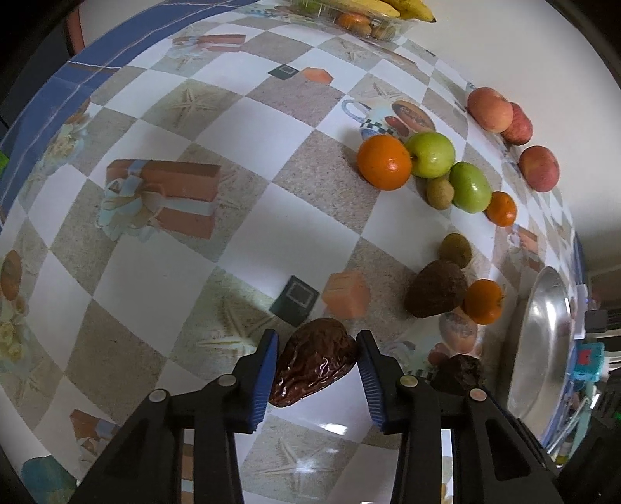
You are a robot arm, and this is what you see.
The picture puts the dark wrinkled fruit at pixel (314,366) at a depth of 10.4 centimetres.
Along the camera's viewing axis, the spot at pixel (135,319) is 10.9 centimetres out.
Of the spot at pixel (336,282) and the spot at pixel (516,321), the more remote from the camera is the spot at pixel (516,321).
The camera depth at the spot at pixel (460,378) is 12.0 centimetres.
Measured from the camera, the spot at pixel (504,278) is 19.0 centimetres away.
